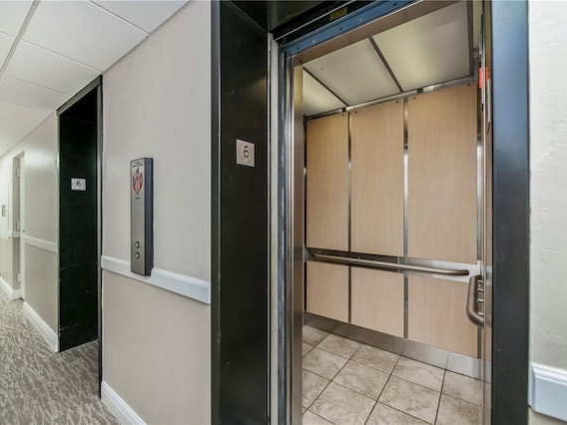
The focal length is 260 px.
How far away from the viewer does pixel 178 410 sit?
1492mm

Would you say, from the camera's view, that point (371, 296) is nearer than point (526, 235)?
No

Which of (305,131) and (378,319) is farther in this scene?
(305,131)

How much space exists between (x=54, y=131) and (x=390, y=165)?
3.91m

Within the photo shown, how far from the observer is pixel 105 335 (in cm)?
214

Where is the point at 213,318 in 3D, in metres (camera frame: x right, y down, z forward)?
(-0.34, 0.51, 1.25)

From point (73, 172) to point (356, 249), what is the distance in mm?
3422

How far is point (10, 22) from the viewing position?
151cm

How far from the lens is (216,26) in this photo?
1210 millimetres

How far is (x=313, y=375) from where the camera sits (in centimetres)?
245

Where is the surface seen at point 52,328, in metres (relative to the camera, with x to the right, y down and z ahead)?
(-2.78, 1.40, 3.15)

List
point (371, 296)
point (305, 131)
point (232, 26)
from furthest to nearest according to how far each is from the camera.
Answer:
point (305, 131) → point (371, 296) → point (232, 26)

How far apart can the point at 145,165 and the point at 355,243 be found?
2429 millimetres

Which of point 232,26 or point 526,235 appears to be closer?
point 526,235

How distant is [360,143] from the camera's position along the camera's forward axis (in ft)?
10.3

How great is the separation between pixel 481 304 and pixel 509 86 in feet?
4.56

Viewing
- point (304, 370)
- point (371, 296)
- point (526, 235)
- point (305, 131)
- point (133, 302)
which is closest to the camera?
point (526, 235)

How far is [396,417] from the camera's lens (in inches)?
76.6

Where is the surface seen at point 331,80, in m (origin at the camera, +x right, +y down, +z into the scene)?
(0.48, -1.29, 2.53)

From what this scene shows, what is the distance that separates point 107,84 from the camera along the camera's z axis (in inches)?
82.5

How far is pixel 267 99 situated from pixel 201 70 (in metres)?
0.37

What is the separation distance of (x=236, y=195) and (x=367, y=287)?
238 centimetres

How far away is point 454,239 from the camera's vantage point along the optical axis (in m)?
2.52
